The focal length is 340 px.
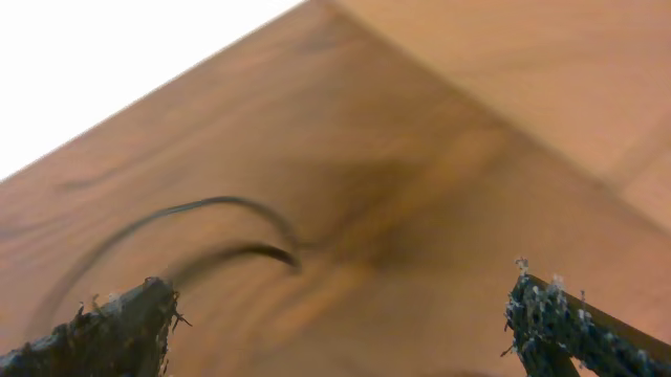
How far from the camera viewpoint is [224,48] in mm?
442

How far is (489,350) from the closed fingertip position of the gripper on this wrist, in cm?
17.8

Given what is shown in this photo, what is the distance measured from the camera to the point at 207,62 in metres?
0.43

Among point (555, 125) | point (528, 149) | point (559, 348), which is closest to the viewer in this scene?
point (559, 348)

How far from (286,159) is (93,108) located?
25.9cm

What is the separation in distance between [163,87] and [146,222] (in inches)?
7.57

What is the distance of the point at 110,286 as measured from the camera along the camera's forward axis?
0.973 ft

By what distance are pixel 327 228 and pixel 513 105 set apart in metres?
0.19

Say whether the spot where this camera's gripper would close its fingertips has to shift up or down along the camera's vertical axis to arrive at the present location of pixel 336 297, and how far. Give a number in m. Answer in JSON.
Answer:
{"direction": "down", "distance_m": 0.049}

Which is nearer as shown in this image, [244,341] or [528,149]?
[244,341]

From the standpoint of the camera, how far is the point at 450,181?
28.8 centimetres

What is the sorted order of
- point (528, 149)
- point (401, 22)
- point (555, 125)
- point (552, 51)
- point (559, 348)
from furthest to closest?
point (401, 22) > point (528, 149) > point (555, 125) > point (552, 51) > point (559, 348)

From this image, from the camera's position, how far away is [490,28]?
0.26 meters

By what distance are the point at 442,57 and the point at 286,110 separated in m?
0.17

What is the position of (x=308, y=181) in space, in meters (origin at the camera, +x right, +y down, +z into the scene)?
(-0.022, -0.005, 0.314)

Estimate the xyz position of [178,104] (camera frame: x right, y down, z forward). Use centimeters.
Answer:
(-18.3, -9.8, 40.3)

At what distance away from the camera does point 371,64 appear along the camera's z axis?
376 mm

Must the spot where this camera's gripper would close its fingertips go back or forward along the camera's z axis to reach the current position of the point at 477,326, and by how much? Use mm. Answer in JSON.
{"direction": "forward", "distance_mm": 135}

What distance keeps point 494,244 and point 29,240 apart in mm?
436

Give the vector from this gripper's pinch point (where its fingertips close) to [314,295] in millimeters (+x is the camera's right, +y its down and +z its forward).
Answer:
(-14, 49, 166)

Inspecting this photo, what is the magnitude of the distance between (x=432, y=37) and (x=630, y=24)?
16.6cm

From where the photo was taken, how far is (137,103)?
1.376ft

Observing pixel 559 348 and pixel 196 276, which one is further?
pixel 196 276

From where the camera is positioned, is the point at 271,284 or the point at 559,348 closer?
the point at 559,348

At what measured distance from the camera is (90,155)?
38.7cm

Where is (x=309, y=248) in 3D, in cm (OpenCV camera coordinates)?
(-1.9, 5.1, 28.1)

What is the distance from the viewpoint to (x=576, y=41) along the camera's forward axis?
211 millimetres
